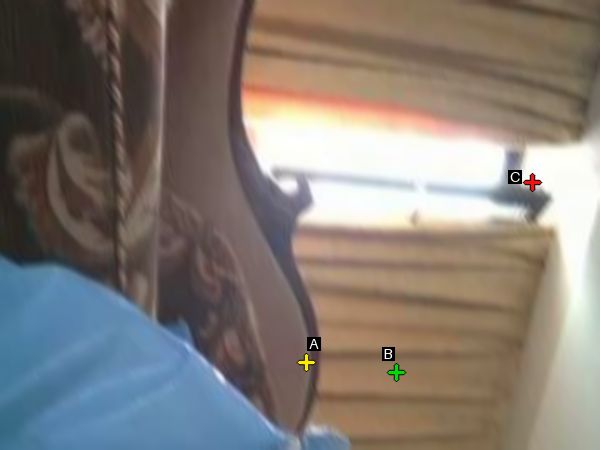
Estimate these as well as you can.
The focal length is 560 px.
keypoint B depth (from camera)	266 centimetres
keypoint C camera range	264 centimetres
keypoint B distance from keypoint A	79 centimetres
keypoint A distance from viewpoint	202 centimetres
